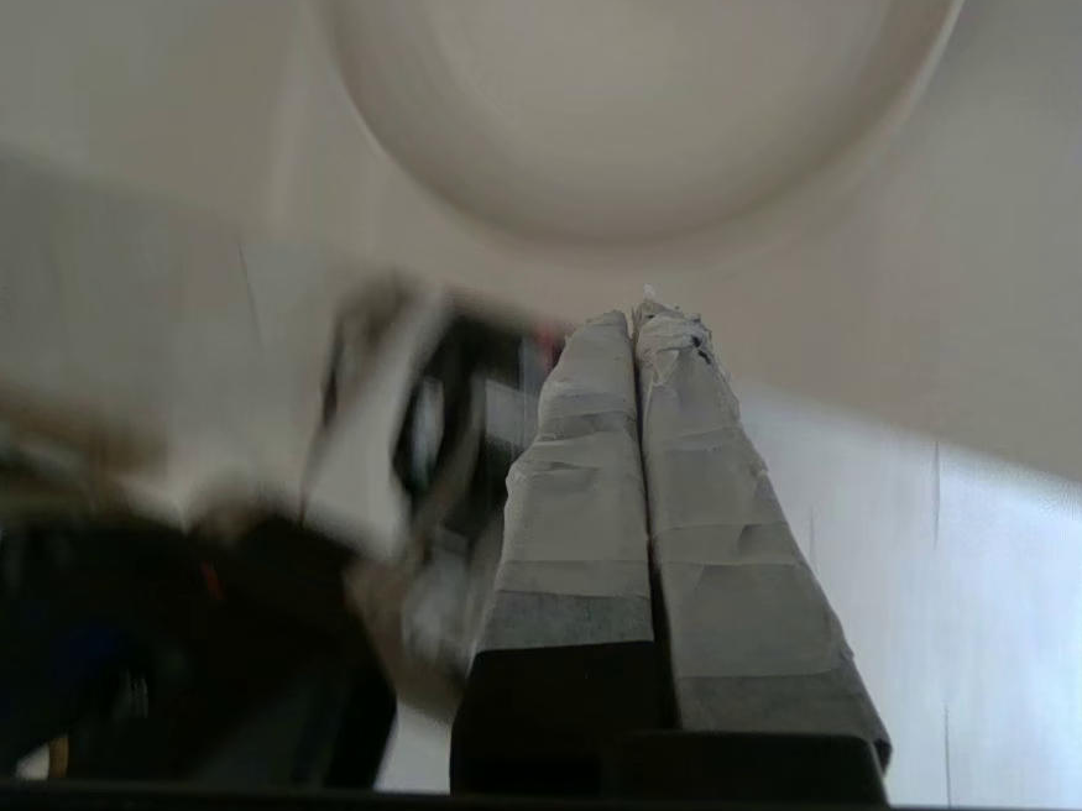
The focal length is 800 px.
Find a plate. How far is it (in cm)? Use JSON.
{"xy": [627, 76], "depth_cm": 25.3}
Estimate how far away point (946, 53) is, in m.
0.229
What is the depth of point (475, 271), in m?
0.284
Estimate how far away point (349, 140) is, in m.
0.285
